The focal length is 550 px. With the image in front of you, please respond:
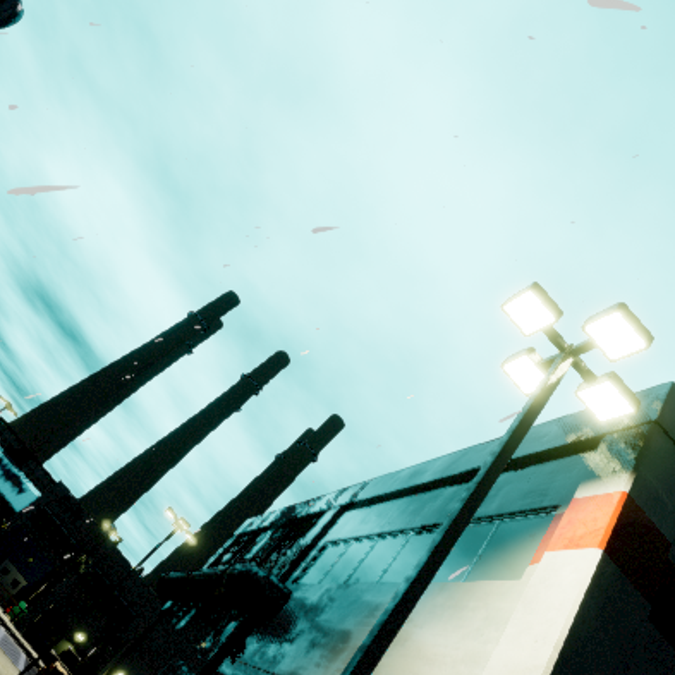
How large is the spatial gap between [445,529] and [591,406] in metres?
3.76

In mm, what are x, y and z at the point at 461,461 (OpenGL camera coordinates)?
(2927, -2863, -12874)

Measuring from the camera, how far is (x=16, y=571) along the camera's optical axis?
183ft

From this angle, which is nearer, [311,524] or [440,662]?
[440,662]

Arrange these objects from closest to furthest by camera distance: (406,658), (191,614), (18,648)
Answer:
(406,658) → (191,614) → (18,648)

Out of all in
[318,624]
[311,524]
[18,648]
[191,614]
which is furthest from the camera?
[18,648]

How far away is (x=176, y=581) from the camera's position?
2158cm

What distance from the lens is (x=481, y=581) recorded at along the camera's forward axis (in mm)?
8699

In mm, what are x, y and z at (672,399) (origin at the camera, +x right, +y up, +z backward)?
(5343, -979, -8611)

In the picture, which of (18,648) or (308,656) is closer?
(308,656)

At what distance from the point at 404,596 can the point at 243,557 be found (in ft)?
60.9

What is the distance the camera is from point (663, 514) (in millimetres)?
7640

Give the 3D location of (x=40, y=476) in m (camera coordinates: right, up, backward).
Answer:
(-35.43, -16.64, -68.51)

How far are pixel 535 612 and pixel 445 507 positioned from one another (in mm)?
5179

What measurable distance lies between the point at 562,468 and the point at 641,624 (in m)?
3.18

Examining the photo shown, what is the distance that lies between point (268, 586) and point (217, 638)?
2.40 metres

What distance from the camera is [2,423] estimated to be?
68724 mm

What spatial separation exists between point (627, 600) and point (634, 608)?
0.13m

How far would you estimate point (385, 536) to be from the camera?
1350cm

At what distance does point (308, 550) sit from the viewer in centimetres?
1653

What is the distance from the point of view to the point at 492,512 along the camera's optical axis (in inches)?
405

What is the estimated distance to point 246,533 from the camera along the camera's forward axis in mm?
25743

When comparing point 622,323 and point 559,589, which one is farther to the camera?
point 622,323
